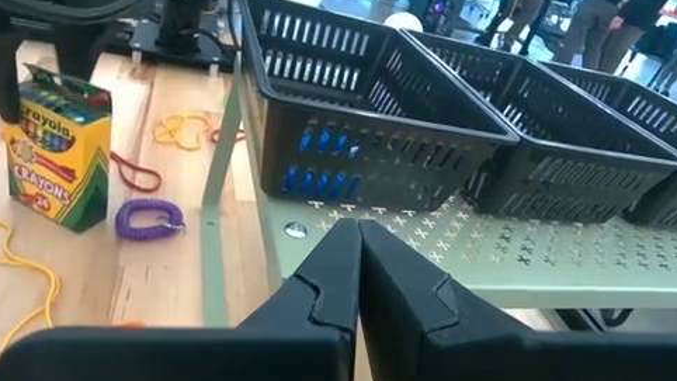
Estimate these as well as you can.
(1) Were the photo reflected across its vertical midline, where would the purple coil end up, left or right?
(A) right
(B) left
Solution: A
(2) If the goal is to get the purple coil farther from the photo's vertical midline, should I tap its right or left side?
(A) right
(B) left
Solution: A
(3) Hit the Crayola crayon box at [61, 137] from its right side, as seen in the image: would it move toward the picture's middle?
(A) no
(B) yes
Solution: A
